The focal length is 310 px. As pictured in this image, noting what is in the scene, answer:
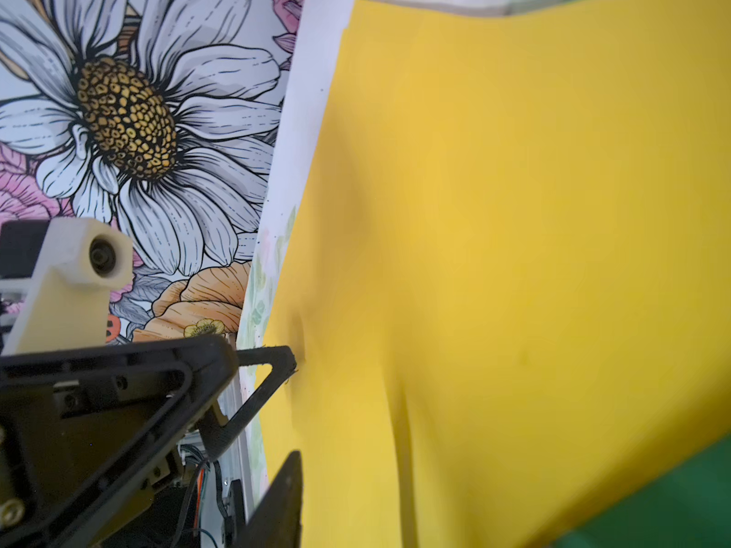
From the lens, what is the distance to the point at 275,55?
0.317 metres

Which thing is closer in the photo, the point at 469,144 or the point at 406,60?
the point at 469,144

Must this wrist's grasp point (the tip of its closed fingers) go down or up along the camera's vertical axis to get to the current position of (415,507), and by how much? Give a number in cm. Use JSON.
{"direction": "down", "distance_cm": 1.9}

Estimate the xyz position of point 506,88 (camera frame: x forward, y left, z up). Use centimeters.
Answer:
(7.8, -3.4, 4.2)

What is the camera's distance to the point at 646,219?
54mm

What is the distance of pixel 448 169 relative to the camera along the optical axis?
91mm

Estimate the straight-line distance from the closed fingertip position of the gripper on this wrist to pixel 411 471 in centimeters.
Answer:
2.2

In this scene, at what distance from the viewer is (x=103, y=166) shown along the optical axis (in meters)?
0.314

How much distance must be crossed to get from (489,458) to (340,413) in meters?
0.088

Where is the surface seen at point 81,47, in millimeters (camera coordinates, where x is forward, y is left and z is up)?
(263, 243, 181)

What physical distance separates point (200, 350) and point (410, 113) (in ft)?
0.349

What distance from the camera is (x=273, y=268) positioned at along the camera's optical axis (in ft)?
0.910

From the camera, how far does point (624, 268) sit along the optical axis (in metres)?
0.056

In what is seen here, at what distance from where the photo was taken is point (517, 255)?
72mm

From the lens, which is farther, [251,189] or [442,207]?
[251,189]

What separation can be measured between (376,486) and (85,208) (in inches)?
15.75

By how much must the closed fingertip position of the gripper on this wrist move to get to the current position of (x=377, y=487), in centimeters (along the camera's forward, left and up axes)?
(2.8, -0.7, -2.6)

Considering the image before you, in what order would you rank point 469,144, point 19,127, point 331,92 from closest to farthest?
point 469,144, point 331,92, point 19,127

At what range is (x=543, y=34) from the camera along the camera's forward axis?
0.072m

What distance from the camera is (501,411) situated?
0.076 meters

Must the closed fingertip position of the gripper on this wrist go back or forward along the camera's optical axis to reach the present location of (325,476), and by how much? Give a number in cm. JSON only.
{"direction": "forward", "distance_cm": 7.1}

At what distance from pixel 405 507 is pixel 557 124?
0.380 feet

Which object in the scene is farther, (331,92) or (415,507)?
(331,92)

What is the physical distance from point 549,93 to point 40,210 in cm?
45.4

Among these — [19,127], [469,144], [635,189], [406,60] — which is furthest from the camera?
[19,127]

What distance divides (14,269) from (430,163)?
20.1 cm

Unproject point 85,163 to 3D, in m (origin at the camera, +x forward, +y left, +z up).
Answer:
(0.307, 0.284, 0.104)
